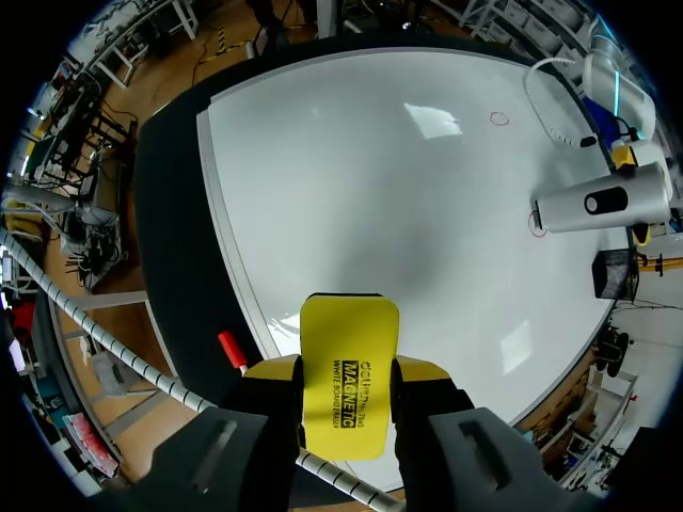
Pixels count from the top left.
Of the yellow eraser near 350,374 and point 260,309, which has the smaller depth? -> Should be the yellow eraser near 350,374.
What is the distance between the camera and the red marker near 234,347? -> Around 18.7 centimetres.
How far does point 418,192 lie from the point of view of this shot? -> About 20.4 centimetres from the camera.
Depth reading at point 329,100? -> Maybe 20.6 centimetres.
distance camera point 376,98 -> About 20.8 centimetres from the camera.
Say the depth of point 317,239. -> 19.8 centimetres.
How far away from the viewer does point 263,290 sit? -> Roughly 19.3 centimetres.
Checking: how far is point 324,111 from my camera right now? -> The depth is 20.5 centimetres.
